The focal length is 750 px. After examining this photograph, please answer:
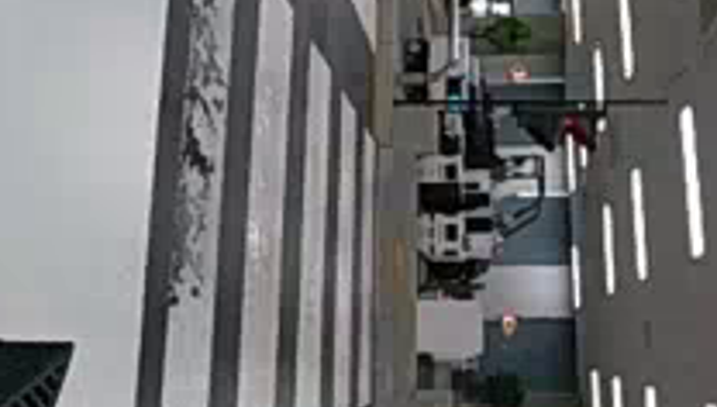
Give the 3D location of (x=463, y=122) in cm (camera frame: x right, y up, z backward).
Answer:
(134.0, 105.4, -962.8)

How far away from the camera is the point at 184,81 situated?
2558 millimetres

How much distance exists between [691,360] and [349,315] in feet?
10.148

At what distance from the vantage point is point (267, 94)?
3.505 meters

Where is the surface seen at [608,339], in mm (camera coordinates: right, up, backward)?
(3476, -1884, -10696)

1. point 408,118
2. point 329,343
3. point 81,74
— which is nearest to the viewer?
point 81,74

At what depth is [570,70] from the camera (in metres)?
12.682

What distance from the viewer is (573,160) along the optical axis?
13.698 m

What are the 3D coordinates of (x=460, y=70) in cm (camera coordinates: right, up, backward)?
(100.5, 133.1, -742.5)

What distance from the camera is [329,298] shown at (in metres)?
4.773

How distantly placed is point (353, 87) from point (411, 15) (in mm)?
2758

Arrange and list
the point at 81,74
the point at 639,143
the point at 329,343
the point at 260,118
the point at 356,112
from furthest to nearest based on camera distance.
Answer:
1. the point at 639,143
2. the point at 356,112
3. the point at 329,343
4. the point at 260,118
5. the point at 81,74

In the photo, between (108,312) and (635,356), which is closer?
(108,312)

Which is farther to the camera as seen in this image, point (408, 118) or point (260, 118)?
point (408, 118)

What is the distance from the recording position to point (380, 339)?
676.1 cm

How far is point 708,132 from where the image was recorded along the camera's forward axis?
5.802 meters

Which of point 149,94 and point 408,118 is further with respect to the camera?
point 408,118

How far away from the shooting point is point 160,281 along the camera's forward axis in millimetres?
2384

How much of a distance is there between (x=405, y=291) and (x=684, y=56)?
3.304 metres

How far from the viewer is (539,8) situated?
1293.3 cm

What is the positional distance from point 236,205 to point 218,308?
0.435 metres

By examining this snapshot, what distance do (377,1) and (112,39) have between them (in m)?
6.494

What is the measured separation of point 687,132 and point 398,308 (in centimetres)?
300.4
